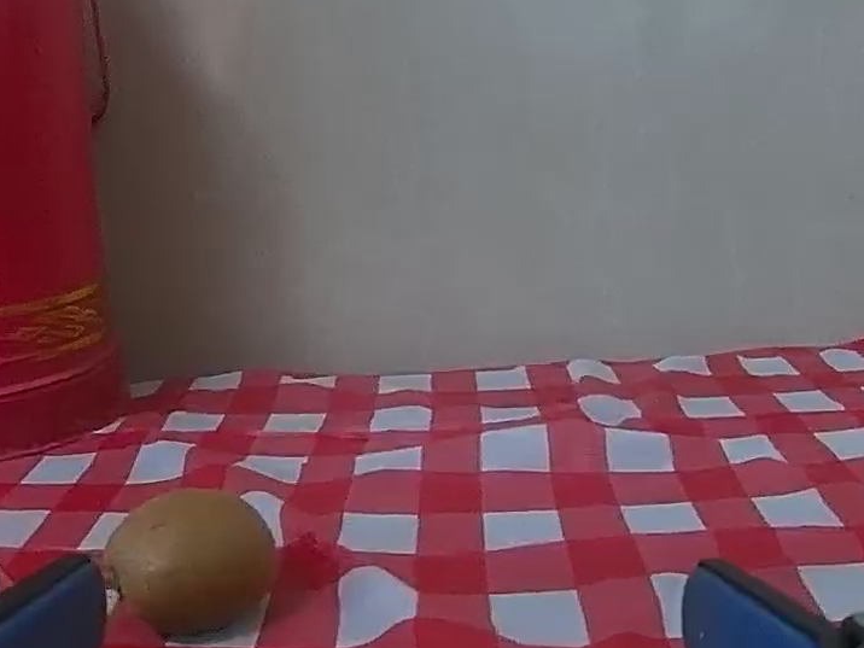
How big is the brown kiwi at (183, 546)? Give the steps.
Real span ~ 4.8 cm
Edges: (149, 501), (237, 618)
Span in pixels = sqrt((237 - 149)**2 + (618 - 501)**2) = 146 px
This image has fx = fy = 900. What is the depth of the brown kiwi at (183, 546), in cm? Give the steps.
Distance from the camera = focal length * real span / span in pixels = 900 * 4.8 / 146 = 29.6 cm
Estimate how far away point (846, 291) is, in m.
0.540
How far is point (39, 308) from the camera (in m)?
0.437
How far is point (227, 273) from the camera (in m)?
0.558
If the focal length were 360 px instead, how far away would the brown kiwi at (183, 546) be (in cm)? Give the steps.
Distance from the camera = focal length * real span / span in pixels = 360 * 4.8 / 146 = 11.8 cm
